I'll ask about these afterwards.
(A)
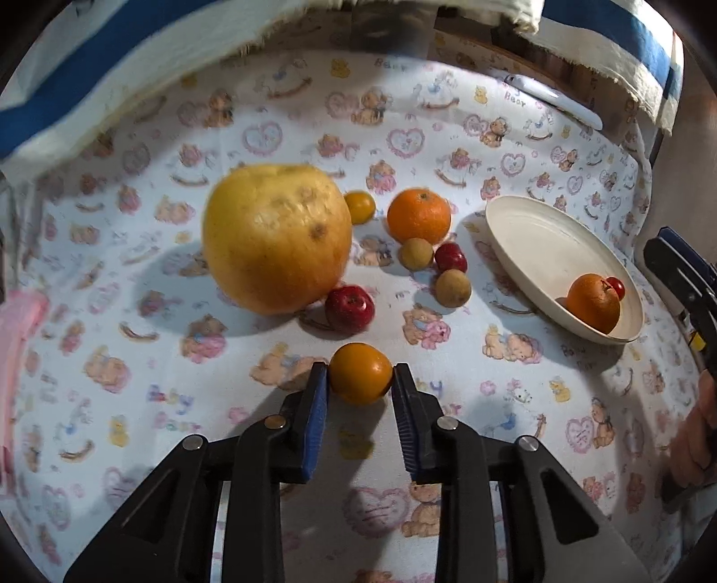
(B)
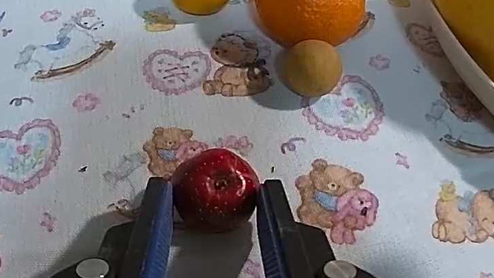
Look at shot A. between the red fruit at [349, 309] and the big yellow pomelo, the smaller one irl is the red fruit.
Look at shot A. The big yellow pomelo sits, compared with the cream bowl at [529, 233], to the left in the photo.
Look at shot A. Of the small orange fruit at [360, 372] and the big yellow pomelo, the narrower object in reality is the small orange fruit.
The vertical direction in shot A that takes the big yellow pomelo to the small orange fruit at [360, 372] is down.
